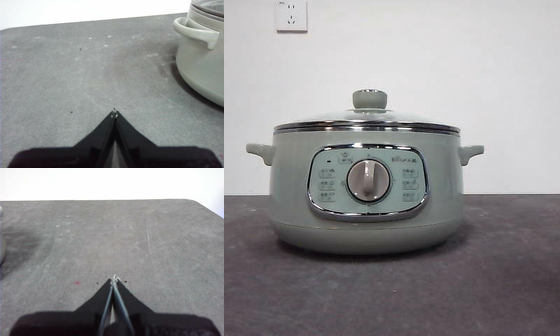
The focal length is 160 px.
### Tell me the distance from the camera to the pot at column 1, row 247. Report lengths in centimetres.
30.7

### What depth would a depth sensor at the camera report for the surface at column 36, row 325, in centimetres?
5.1

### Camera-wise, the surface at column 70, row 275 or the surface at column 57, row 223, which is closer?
surface at column 70, row 275

